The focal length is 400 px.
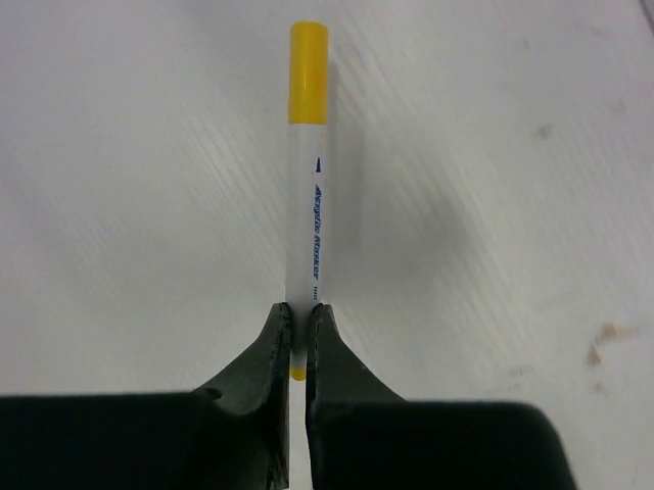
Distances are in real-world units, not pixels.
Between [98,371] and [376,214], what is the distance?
0.548 ft

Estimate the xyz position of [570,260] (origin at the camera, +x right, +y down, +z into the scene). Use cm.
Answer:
(10.1, 0.5, 16.8)

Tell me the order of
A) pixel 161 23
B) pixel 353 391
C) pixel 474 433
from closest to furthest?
pixel 474 433 < pixel 353 391 < pixel 161 23

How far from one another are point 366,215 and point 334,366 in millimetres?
95

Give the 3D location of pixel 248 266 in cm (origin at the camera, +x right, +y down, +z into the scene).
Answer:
(-3.9, 0.9, 18.5)

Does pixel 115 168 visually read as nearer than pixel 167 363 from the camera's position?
Yes

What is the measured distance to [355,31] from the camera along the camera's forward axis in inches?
6.15

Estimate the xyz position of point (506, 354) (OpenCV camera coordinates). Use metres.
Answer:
(0.079, 0.049, 0.181)

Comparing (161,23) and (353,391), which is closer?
(353,391)

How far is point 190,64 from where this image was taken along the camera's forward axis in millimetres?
166

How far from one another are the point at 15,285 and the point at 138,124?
110 millimetres

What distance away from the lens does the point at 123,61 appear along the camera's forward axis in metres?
0.169

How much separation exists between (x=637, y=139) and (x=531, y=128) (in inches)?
1.59

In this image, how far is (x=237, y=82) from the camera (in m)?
0.166

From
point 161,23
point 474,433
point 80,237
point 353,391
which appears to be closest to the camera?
point 474,433

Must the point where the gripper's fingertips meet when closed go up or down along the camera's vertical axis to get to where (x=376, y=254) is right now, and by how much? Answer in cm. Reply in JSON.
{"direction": "up", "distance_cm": 2.2}

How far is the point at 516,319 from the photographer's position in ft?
0.579

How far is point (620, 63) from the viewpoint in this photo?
149 millimetres

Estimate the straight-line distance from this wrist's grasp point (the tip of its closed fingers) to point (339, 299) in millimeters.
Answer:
37

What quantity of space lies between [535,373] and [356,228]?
0.107 meters

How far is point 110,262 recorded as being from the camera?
192 millimetres

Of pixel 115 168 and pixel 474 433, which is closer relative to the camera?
pixel 474 433

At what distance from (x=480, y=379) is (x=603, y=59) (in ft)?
0.464

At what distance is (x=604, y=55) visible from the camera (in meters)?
0.149

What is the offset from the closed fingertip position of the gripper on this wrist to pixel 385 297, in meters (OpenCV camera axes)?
(0.032, -0.002, 0.033)

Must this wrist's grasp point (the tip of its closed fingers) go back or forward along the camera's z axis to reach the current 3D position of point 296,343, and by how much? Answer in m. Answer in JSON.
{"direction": "back", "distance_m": 0.045}

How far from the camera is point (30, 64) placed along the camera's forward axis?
0.174 metres
